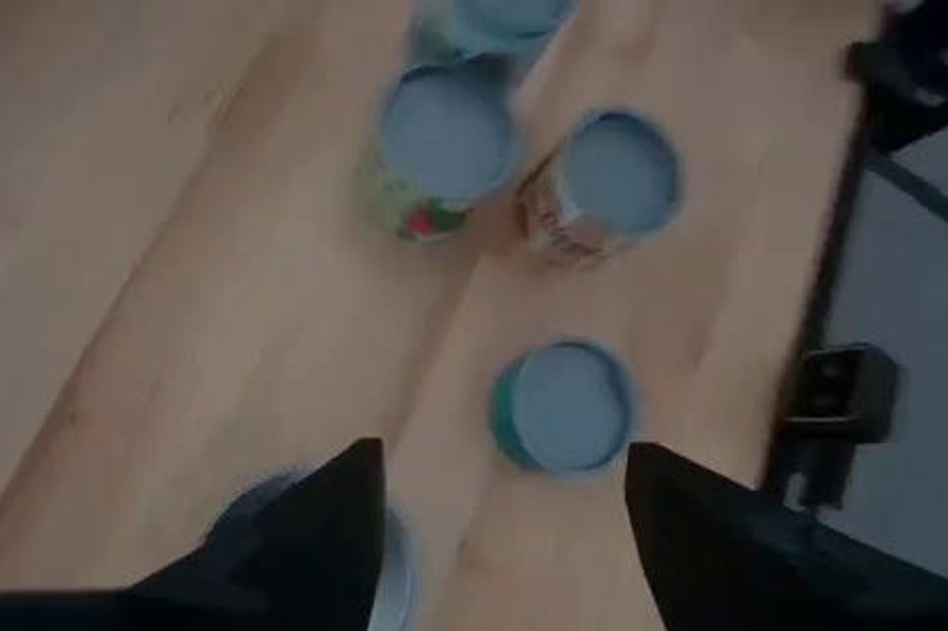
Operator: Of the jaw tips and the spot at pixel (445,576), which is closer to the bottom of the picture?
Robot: The spot at pixel (445,576)
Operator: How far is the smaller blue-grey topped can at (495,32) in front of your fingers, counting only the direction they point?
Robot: Around 19.7cm
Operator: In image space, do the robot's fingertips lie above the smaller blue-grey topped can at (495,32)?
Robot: No
